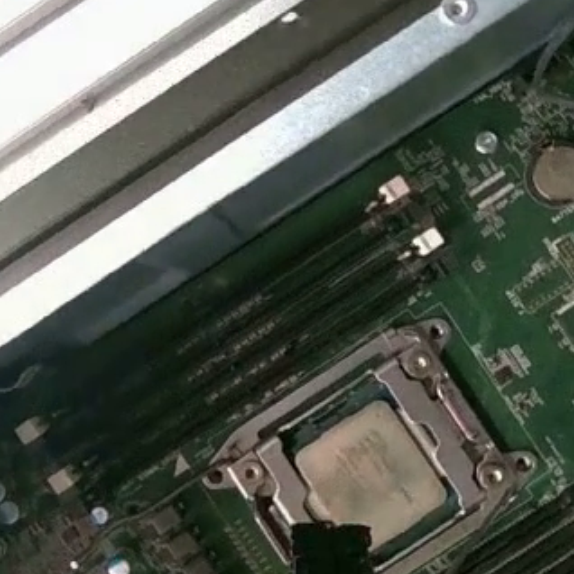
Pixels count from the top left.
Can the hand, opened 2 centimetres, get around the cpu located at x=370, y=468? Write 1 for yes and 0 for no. 0
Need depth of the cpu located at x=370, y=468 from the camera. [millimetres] Approximately 246 millimetres.
